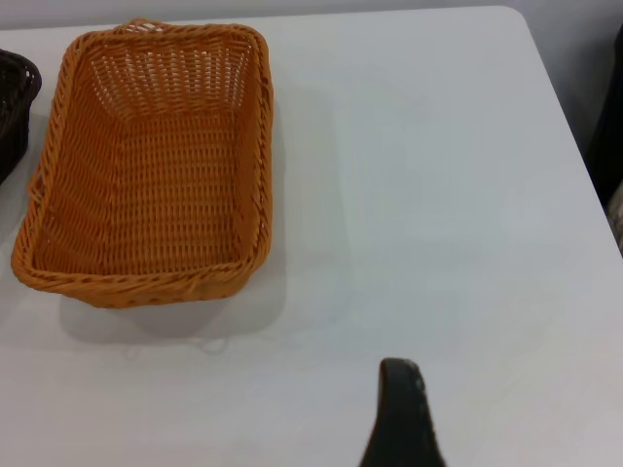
From the camera, how far is the brown basket seen at (x=157, y=166)? [cm]
Not visible? Then just say "NOT_FOUND".
57.1 centimeters

Compute the depth of the point at (x=112, y=290) in camera coordinates. [cm]
41.6 centimeters

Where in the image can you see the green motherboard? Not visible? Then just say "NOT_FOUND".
NOT_FOUND

How far from the point at (x=226, y=228) is the point at (x=129, y=37)? [cm]
20.2 centimeters

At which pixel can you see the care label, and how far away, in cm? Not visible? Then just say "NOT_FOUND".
NOT_FOUND

